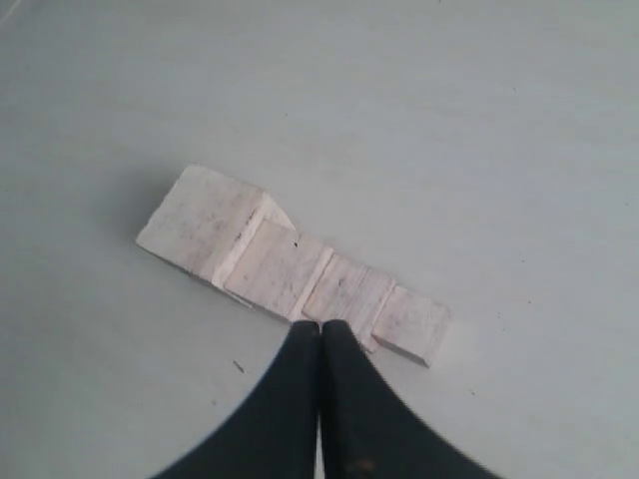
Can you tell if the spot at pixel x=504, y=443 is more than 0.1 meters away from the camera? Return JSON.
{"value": true}
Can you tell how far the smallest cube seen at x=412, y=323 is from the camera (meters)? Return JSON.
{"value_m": 0.334}
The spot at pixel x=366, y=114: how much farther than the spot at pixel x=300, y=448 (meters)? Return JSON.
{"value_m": 0.402}
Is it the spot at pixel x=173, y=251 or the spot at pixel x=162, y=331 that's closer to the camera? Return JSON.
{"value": "spot at pixel x=173, y=251"}
